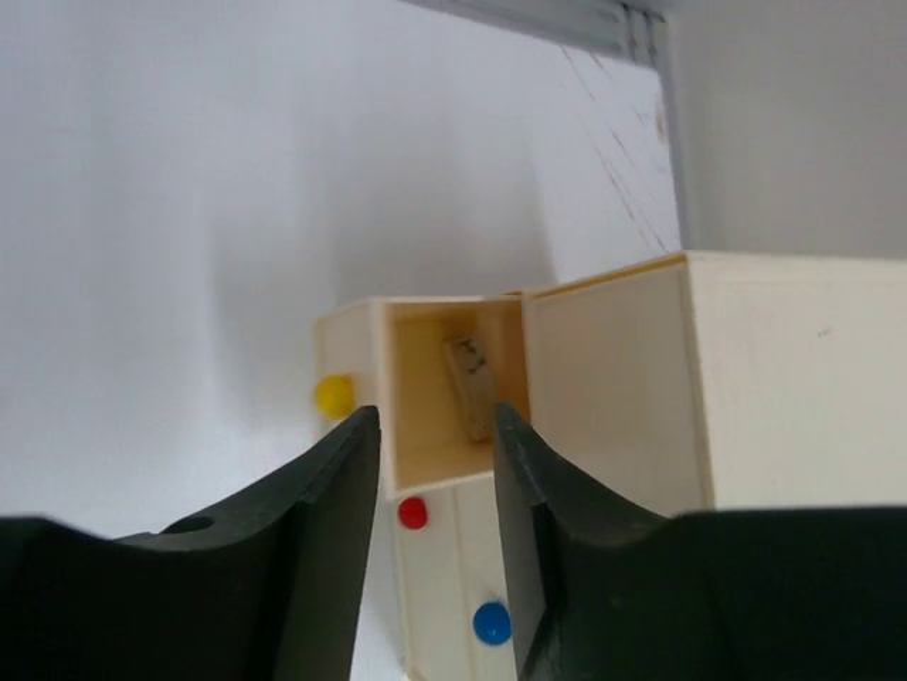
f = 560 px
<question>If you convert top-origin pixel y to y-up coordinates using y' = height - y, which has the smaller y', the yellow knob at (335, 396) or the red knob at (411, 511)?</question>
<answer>the red knob</answer>
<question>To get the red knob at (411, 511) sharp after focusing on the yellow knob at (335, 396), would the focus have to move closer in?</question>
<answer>no</answer>
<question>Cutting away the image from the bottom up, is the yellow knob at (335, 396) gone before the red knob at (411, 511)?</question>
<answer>no</answer>
